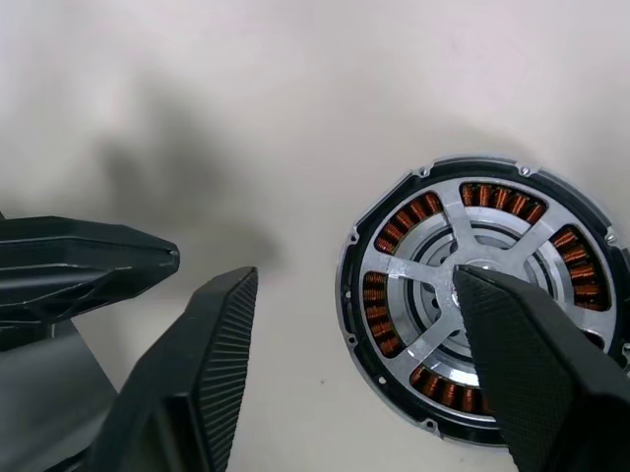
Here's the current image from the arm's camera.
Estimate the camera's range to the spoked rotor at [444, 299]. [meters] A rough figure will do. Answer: 0.11
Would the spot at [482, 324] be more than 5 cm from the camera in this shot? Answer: Yes.
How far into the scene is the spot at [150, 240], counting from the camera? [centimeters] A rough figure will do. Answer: 12
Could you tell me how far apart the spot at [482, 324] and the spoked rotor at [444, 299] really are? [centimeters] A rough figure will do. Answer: 2
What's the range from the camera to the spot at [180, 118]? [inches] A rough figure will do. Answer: 7
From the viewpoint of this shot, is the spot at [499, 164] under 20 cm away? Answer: Yes.
